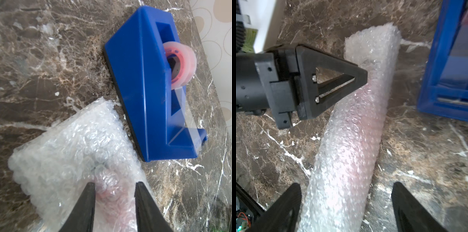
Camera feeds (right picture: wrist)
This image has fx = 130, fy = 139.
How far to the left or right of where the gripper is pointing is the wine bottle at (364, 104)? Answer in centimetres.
Probably 2.1 centimetres to the right.
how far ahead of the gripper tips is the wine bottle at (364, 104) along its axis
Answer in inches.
Estimated 3.5 inches.
